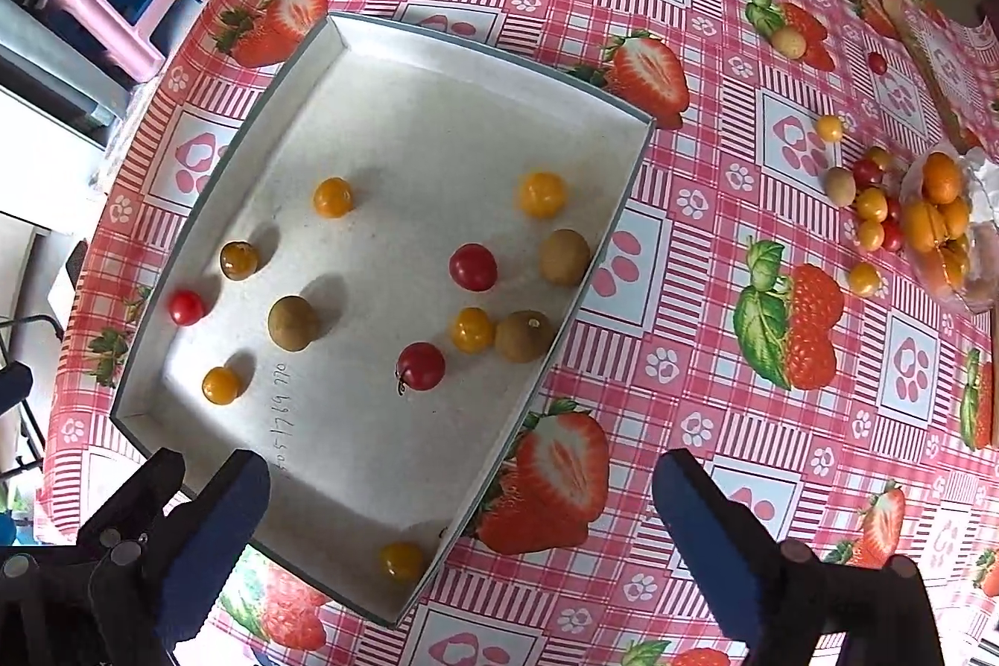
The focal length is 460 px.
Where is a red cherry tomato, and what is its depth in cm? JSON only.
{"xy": [421, 365], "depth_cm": 21.4}
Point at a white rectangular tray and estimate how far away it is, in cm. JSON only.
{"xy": [397, 62], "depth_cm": 25.8}
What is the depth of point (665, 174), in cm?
23.6
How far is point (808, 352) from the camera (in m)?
0.21
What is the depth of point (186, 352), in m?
0.25
